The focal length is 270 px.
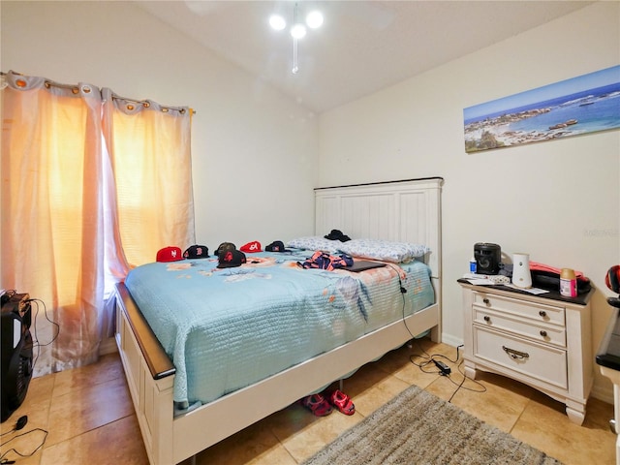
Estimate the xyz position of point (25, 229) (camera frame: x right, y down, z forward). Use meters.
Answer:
(-1.99, -0.02, 1.89)

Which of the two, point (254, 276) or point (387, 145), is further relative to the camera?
point (387, 145)

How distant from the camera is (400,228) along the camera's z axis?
107 inches

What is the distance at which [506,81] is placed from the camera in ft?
6.97

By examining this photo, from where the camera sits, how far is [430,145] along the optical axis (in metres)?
2.57

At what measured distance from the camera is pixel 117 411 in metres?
1.59

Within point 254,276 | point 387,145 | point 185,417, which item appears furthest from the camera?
point 387,145

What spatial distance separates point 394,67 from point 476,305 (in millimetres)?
2270

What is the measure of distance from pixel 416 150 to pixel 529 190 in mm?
1014

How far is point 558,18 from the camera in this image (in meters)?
1.89

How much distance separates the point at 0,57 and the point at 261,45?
1.92 m

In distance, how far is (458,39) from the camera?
7.21ft

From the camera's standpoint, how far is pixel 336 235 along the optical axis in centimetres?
304

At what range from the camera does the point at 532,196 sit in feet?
6.59

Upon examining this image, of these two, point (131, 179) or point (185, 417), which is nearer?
point (185, 417)

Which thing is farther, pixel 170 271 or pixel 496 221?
pixel 496 221

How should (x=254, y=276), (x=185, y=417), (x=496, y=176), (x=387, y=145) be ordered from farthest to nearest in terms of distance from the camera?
(x=387, y=145)
(x=496, y=176)
(x=254, y=276)
(x=185, y=417)

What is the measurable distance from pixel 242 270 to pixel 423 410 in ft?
4.58

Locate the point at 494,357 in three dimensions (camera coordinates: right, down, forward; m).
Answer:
(1.25, 0.85, 1.82)

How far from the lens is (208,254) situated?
2.67m

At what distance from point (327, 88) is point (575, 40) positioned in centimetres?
210

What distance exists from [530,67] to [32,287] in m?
3.98

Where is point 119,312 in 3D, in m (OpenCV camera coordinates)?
(-1.41, 0.59, 2.01)
